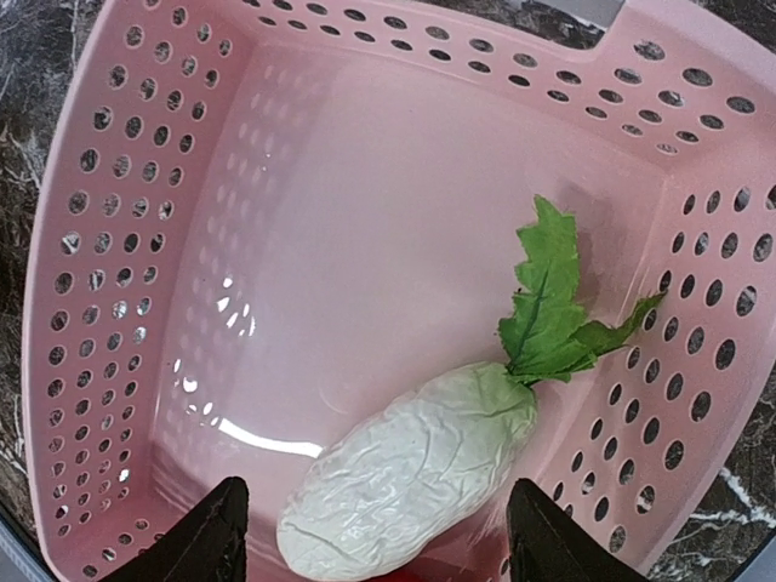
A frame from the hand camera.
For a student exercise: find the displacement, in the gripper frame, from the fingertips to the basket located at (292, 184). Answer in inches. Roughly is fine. 1 in to the left, 2 in up and 4 in forward to get there.
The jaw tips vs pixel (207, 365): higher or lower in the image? In the image, the jaw tips appear lower than pixel (207, 365).
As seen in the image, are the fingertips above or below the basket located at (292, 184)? The fingertips appear below the basket located at (292, 184) in the image.
